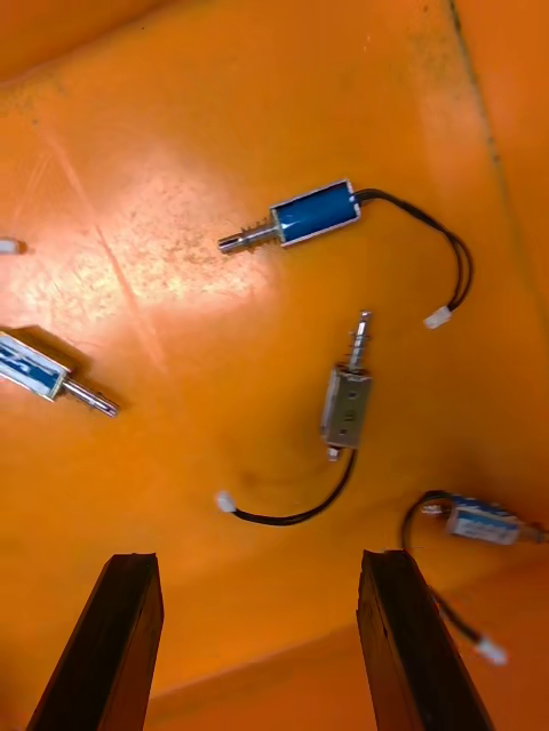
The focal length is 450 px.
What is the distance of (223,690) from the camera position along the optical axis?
208 mm

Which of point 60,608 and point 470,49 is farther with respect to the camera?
point 60,608

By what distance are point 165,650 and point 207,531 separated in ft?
0.222

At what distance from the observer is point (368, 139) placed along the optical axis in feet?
0.553

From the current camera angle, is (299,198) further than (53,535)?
No

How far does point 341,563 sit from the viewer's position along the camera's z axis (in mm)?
204

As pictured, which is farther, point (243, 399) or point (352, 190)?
point (243, 399)

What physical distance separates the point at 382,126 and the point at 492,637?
0.684ft

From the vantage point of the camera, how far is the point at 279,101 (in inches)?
6.52

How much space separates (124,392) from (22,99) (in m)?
0.117

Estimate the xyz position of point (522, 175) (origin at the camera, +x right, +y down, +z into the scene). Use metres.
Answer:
(0.098, -0.068, 0.168)

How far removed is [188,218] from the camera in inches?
6.83

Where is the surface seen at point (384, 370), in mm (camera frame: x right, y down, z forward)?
(50, 7, 186)

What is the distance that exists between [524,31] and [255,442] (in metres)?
0.182

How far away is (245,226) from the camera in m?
0.174

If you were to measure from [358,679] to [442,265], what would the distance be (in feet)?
0.579

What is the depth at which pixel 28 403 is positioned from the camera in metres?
0.188

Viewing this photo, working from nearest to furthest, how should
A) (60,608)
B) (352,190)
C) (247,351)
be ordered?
(352,190) → (247,351) → (60,608)

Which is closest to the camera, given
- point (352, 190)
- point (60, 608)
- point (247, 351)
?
point (352, 190)

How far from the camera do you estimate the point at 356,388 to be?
171 millimetres

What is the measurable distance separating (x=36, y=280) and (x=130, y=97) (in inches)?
3.10

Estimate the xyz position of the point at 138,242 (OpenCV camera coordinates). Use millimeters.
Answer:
(-49, -44, 175)

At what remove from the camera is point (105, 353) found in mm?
184
